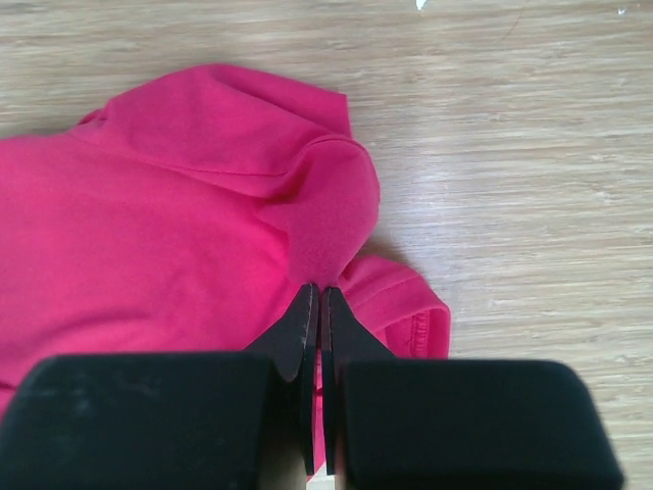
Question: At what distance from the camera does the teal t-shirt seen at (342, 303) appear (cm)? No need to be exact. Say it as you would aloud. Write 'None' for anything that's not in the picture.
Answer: None

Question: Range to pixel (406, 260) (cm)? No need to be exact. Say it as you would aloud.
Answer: Twenty-seven centimetres.

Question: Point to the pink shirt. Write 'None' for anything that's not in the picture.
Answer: (154, 226)

